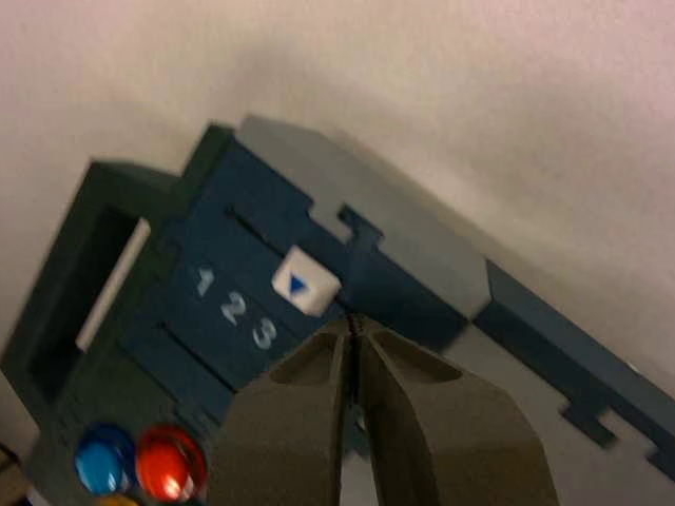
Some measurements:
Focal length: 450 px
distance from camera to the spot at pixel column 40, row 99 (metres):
0.281
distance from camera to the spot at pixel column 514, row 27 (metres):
0.200
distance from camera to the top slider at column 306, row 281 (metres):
0.142
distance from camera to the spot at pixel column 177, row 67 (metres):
0.250
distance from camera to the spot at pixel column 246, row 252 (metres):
0.158
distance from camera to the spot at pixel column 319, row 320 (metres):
0.154
